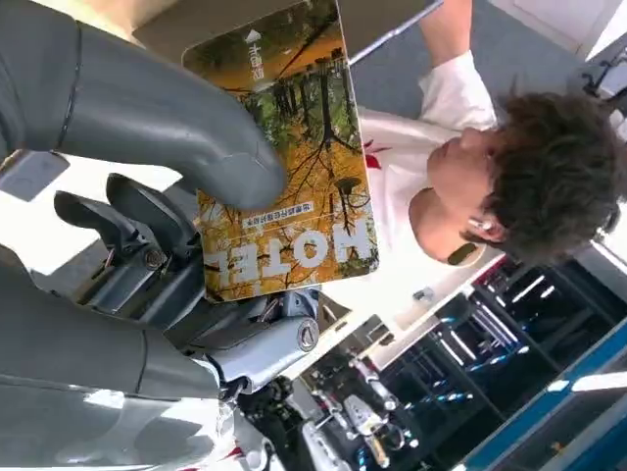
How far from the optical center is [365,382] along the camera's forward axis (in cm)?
396.5

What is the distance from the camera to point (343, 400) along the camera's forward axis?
13.139 ft

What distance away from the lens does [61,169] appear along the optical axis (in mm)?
465

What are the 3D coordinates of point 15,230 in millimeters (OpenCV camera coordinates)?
(-377, -7, 504)

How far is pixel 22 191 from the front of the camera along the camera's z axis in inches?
17.83

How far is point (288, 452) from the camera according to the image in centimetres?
175.0

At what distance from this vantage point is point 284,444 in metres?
1.751

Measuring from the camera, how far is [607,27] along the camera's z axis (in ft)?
1.903

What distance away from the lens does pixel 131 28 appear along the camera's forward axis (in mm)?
422

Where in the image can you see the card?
[289, 157]
